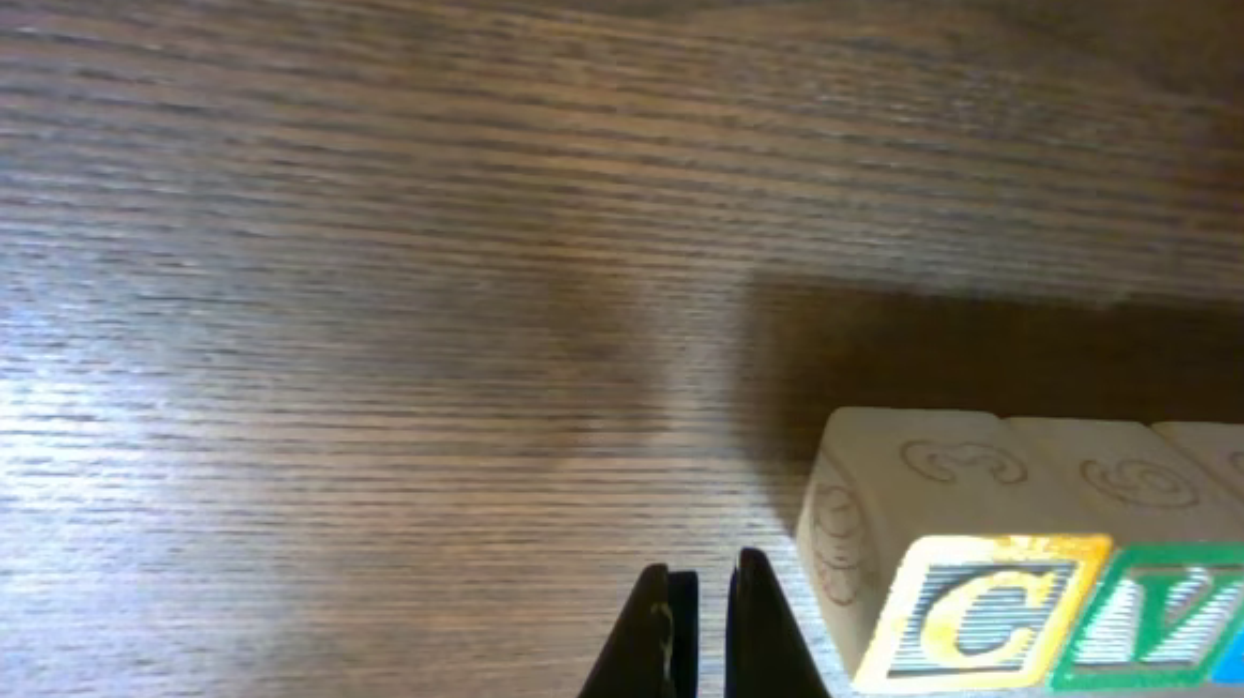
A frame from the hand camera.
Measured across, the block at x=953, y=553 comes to 4 centimetres.
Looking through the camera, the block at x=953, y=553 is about 9 centimetres away.
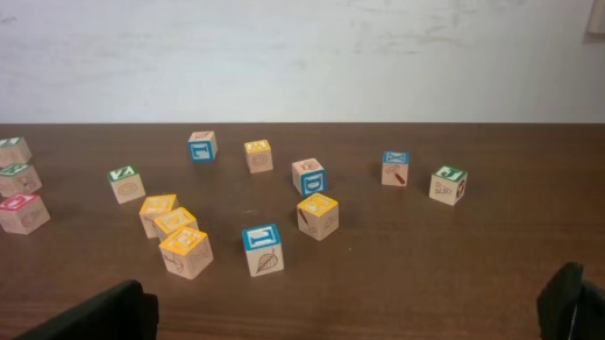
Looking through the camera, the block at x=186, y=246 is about 32 centimetres away.
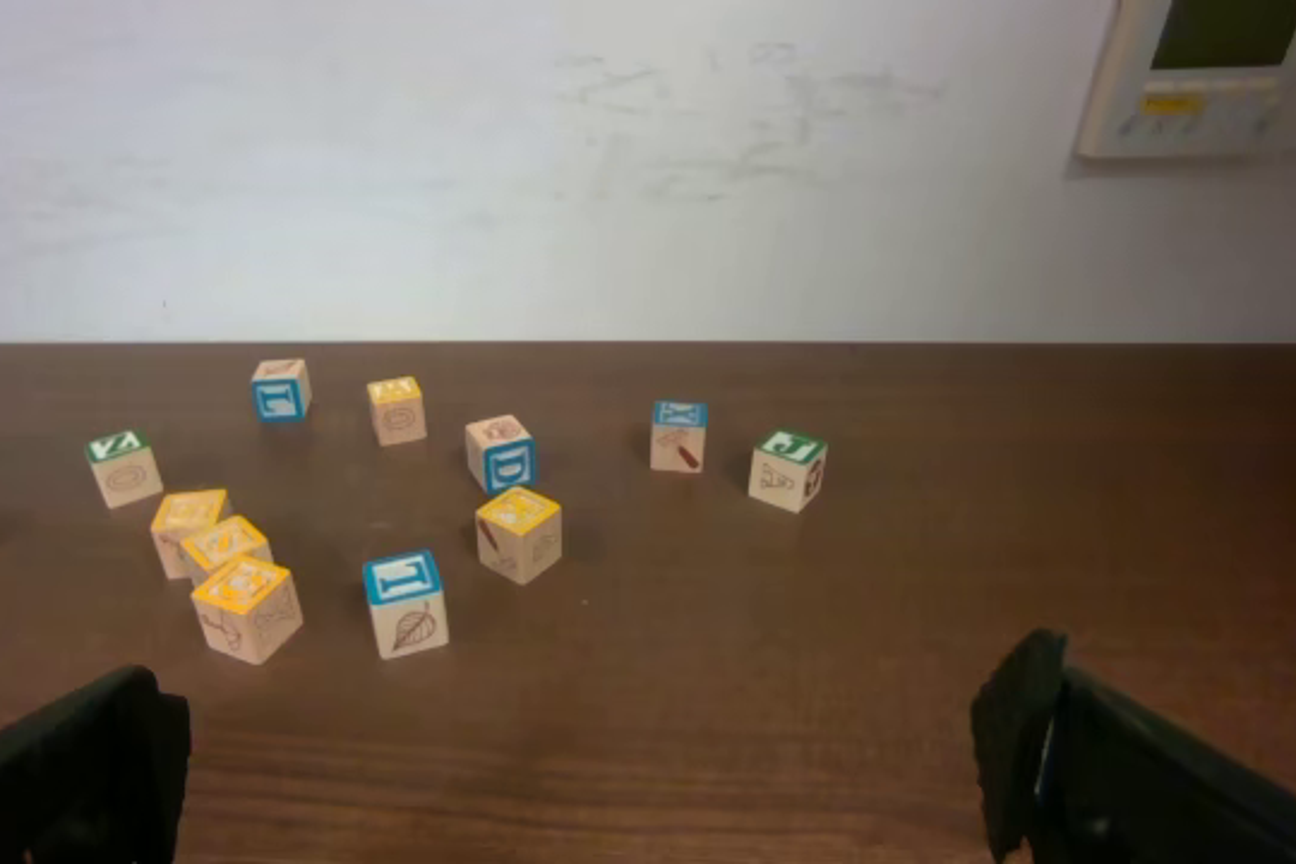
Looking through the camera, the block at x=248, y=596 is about 32 centimetres away.
